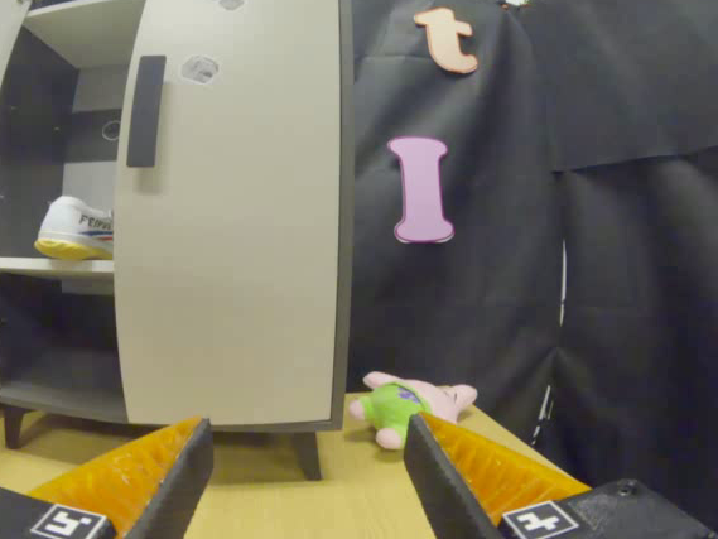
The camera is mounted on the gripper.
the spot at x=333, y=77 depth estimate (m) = 0.443
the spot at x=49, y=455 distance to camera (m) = 0.408
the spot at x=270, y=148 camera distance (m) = 0.435
